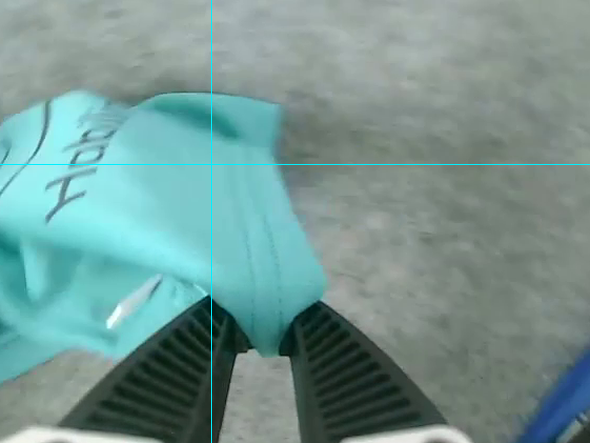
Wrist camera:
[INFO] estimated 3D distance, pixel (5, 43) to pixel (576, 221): 0.342 meters
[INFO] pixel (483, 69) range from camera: 0.276 meters
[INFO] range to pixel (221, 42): 0.268 meters
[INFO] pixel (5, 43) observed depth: 0.262 meters
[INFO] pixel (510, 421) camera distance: 0.287 meters
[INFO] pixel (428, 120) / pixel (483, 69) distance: 0.044 meters
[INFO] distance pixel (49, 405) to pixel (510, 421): 0.270 meters
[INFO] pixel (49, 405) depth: 0.273 meters
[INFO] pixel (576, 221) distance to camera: 0.282 meters
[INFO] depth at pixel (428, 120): 0.276 meters
